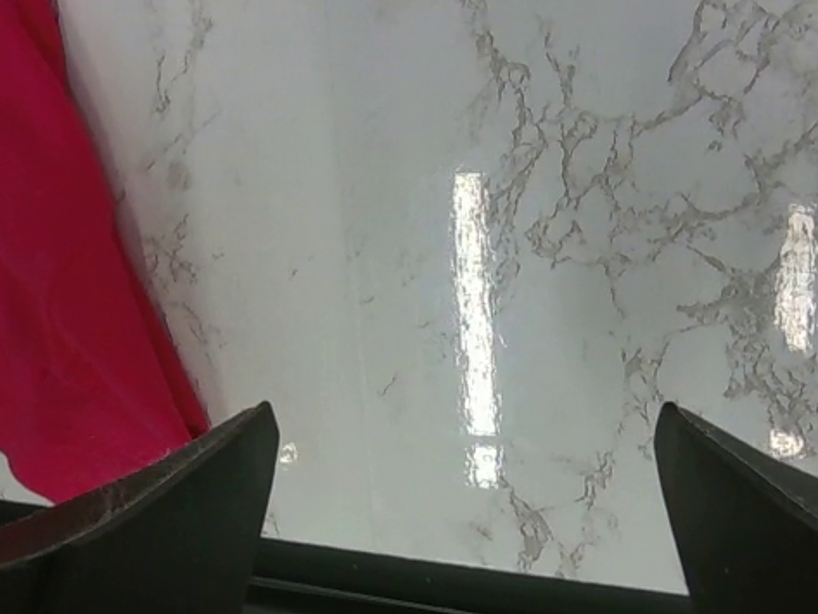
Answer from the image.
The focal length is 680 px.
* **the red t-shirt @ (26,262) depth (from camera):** 11.6 inches
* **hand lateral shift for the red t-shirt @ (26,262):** 7.6 inches left
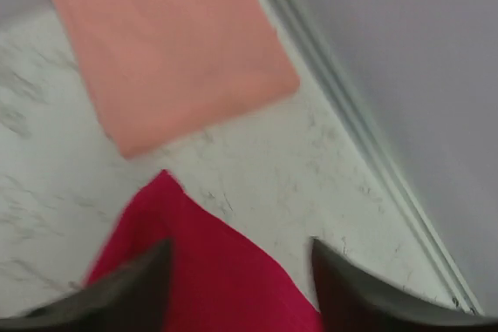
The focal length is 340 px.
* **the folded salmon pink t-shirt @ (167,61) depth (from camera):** 16.3 inches
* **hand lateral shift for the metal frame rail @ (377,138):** 7.7 inches right
